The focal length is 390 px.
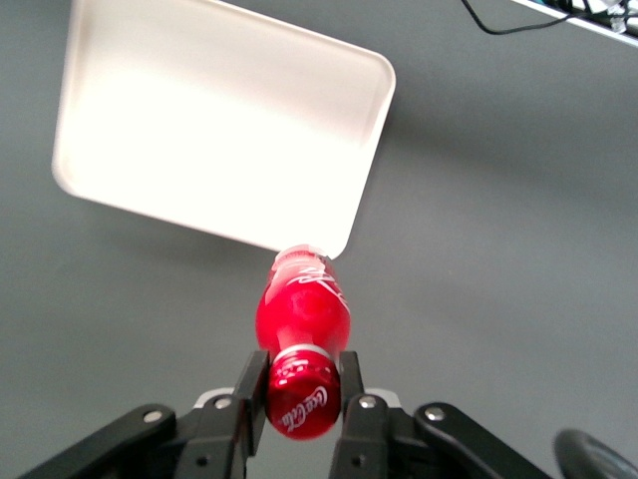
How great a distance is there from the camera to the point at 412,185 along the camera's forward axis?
0.494 meters

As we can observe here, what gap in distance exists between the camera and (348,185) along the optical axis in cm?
48.6

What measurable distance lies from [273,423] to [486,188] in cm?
45.8

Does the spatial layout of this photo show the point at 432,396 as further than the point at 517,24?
Yes

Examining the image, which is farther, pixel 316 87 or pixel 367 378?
pixel 367 378

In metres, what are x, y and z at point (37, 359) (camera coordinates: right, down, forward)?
(-0.385, 0.161, 0.512)

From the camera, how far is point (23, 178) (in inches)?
18.39

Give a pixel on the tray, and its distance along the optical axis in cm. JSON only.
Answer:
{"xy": [371, 120], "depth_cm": 47.3}

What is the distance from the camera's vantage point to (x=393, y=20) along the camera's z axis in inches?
17.91

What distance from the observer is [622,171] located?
508 mm

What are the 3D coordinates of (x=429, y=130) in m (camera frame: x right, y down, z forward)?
(0.133, -0.138, 0.482)

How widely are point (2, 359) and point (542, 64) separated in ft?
2.626

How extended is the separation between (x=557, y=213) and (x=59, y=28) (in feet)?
2.156

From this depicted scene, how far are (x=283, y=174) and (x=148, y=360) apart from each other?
31.4 cm

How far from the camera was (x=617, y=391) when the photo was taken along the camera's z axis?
1.862 feet

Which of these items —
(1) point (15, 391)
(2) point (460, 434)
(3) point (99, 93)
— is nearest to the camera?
(2) point (460, 434)

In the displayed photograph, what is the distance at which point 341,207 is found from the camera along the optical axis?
49.1 centimetres

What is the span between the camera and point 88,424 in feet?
1.753
